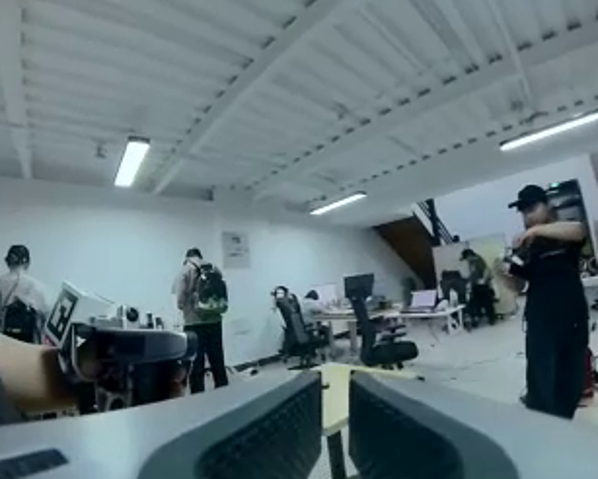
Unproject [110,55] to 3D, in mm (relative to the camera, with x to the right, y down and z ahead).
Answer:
(-1418, -1328, 1764)

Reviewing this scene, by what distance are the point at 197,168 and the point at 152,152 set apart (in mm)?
707

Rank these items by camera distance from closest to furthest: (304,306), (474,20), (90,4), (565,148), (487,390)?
1. (90,4)
2. (474,20)
3. (487,390)
4. (565,148)
5. (304,306)

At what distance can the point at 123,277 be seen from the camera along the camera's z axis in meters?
3.652

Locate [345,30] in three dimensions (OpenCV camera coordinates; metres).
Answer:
(0.306, -1.483, 1.784)

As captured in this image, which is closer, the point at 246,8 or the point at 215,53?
the point at 246,8

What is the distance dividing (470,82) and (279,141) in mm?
2150

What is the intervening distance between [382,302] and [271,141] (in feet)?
8.643

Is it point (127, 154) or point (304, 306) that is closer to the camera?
point (127, 154)

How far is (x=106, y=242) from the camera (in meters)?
3.596

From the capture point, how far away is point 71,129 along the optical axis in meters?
2.566

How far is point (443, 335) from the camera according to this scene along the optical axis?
4562 mm

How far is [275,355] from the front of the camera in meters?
4.649

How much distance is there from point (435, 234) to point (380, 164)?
6.625 ft

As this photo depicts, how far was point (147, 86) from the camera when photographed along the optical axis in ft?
7.164

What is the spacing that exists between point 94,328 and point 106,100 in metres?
2.821

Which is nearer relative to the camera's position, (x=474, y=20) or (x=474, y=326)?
(x=474, y=20)

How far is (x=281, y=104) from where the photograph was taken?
2655mm

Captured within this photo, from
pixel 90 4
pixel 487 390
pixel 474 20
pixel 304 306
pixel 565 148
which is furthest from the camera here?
pixel 304 306

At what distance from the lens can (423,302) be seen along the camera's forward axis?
3296 mm

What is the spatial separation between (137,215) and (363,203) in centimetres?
364.8

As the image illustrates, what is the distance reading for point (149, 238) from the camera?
397.7 centimetres

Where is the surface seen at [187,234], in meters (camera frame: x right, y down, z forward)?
(-1.679, -0.068, 4.339)
